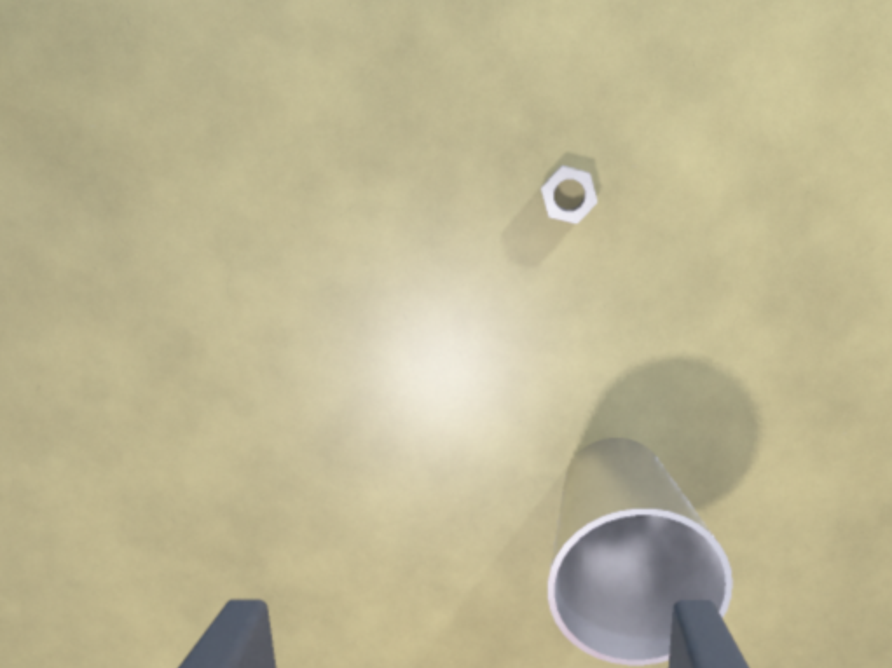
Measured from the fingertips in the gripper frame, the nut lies 4.0 centimeters to the right, 4.5 centimeters up and 28.6 centimeters forward.
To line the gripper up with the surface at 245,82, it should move 13.1 centimeters to the left and 10.4 centimeters up.
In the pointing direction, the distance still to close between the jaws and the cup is 26.5 centimeters.
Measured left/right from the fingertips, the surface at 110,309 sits 22.2 centimeters to the left.
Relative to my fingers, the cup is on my right.
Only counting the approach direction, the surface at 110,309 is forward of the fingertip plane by 30.0 centimeters.
